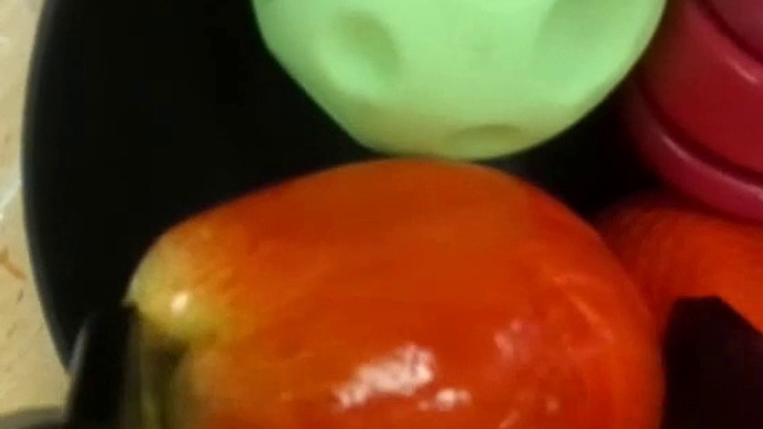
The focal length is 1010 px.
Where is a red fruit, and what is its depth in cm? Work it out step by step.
Pixel: (391, 307)
Endpoints: (155, 392), (658, 350)
Apparent size = sqrt((658 - 155)^2 + (392 - 350)^2) = 505 px
Physical size ≈ 7.1 cm
Depth = focal length * physical size / apparent size = 1010 * 7.1 / 505 = 14.2 cm
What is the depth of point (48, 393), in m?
0.24
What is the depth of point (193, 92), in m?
0.18
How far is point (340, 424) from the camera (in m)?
0.13
